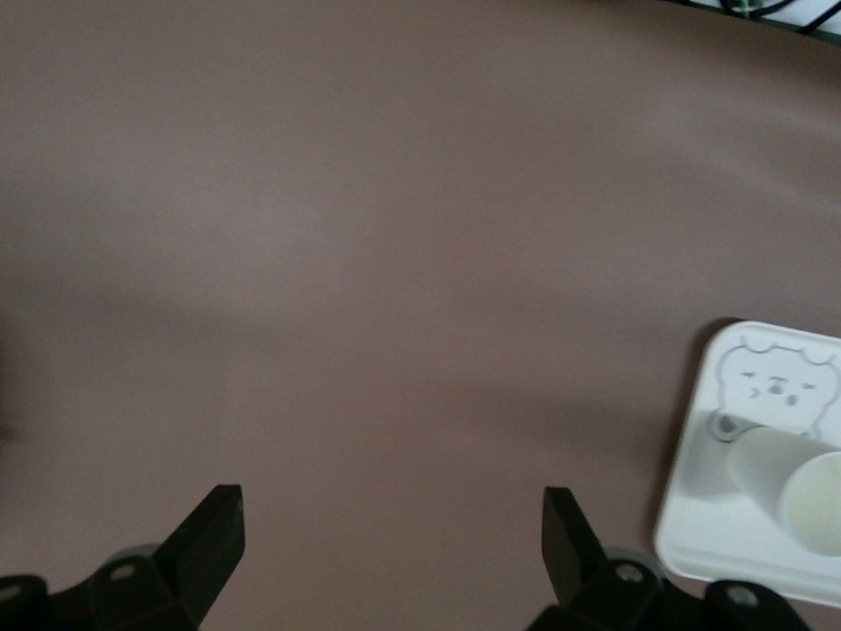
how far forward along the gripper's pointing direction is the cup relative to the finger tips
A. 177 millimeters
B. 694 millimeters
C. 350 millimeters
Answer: A. 177 millimeters
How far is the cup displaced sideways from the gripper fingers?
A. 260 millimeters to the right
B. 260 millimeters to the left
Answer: A. 260 millimeters to the right
